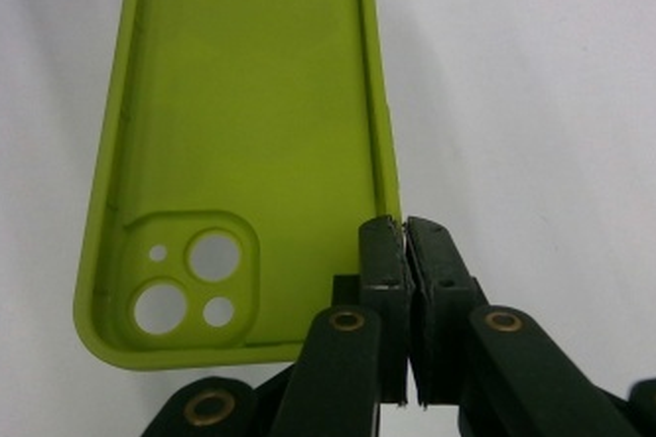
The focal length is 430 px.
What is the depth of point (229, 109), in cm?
10.7
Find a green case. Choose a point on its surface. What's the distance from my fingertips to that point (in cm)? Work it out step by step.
Where the fingertips would meet: at (397, 251), depth: about 11.2 cm
Green case: at (247, 168), depth: about 10.0 cm
Ahead = object depth - fingertip depth = 10.0 - 11.2 = -1.2 cm
Right of the fingertips: about -3.6 cm
Down from the fingertips: about -2.0 cm
Total distance = sqrt(ahead^2 + right^2 + down^2) = sqrt((-1.2)^2 + (-3.6)^2 + (-2.0)^2) = 4.3 cm
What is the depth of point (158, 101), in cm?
10.4
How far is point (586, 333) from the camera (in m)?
0.21
